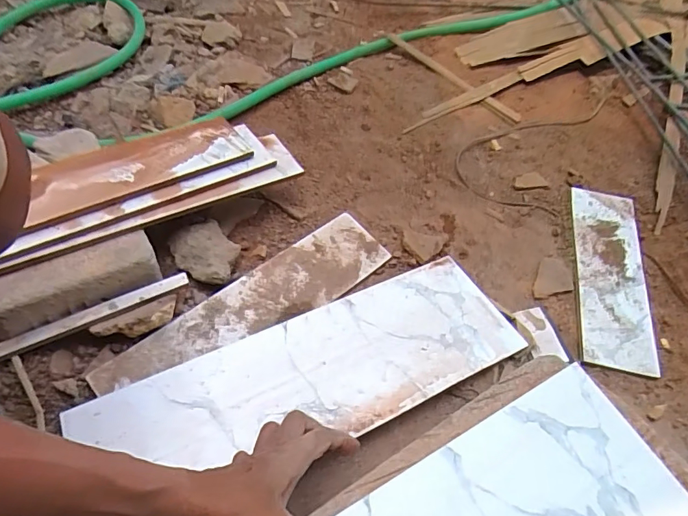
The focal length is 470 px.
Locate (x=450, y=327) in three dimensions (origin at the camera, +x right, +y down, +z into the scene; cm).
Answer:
(13.0, 8.4, 56.9)

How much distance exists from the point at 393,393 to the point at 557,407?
16.3 centimetres

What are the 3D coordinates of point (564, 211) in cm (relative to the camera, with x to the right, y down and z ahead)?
(33.8, -7.2, 71.7)

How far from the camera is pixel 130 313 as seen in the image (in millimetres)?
525

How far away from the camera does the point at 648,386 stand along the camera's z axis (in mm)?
580

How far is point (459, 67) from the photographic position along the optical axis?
0.858 metres

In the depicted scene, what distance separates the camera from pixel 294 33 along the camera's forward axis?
940 millimetres

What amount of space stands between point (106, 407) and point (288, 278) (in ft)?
0.816

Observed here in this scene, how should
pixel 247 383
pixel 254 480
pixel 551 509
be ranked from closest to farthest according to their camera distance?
pixel 254 480 < pixel 551 509 < pixel 247 383

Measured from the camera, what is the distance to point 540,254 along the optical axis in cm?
67.3

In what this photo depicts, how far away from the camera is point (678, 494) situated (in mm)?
409

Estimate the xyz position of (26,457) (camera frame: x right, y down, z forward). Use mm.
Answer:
(-192, 121, 283)

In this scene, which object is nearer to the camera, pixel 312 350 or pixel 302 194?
pixel 312 350

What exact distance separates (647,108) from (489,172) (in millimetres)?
370

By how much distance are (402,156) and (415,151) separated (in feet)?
0.079

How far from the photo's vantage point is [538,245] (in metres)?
0.681

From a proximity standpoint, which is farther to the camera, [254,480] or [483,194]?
[483,194]

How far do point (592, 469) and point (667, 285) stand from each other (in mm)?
381

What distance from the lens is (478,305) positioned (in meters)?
0.596

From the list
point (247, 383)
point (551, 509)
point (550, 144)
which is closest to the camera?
point (551, 509)

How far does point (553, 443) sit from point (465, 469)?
8.7 cm

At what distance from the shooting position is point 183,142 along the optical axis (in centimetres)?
61.7

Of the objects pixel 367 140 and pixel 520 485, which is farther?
pixel 367 140
